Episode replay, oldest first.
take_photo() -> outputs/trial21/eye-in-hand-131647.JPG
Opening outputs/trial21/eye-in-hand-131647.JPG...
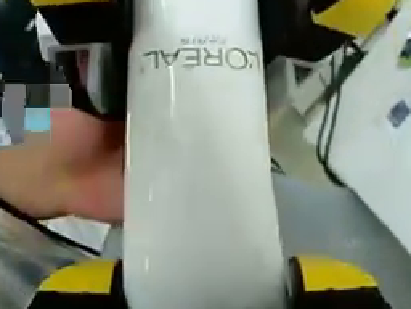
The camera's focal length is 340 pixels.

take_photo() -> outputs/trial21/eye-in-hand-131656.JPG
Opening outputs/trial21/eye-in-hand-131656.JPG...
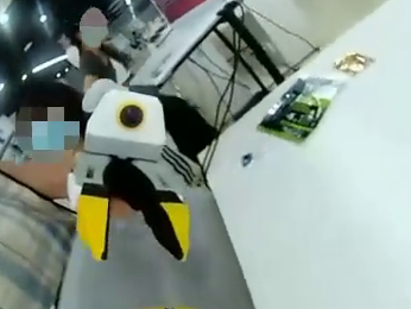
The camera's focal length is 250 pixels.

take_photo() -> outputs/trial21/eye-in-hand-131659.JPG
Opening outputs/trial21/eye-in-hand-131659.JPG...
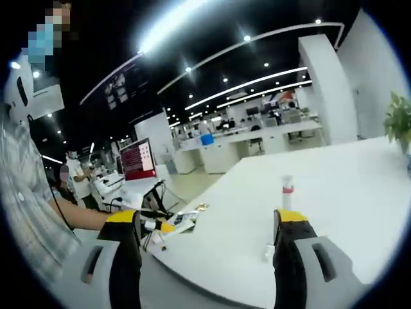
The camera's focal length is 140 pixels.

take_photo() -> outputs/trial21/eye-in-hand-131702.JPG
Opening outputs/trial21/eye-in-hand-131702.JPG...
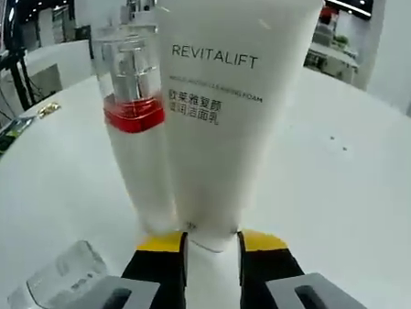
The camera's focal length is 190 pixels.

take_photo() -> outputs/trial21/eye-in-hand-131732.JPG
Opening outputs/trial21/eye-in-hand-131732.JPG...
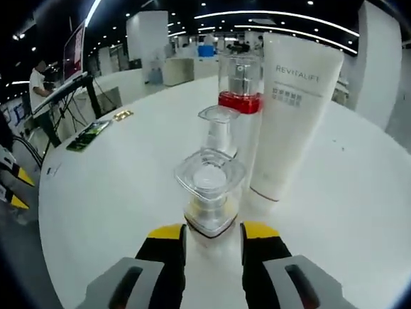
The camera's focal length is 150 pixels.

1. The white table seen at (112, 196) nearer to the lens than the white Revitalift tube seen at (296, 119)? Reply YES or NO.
NO.
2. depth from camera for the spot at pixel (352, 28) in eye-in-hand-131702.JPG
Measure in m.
Its depth is about 3.094 m.
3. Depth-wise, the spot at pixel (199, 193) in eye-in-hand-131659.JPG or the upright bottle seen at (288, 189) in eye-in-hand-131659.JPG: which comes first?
The upright bottle seen at (288, 189) in eye-in-hand-131659.JPG, I think.
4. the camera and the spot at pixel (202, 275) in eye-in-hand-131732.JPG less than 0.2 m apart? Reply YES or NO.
YES.
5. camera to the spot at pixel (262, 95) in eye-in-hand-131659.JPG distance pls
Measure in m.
It's about 4.964 m away.
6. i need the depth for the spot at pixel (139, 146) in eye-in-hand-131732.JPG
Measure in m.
Roughly 0.289 m from the viewpoint.
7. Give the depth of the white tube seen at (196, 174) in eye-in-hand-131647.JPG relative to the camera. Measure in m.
Somewhere near 0.090 m.
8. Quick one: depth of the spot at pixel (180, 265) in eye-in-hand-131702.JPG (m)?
It's 0.073 m away.
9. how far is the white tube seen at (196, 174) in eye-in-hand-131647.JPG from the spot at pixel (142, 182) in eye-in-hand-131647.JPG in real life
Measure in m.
Best guess: 0.016 m.
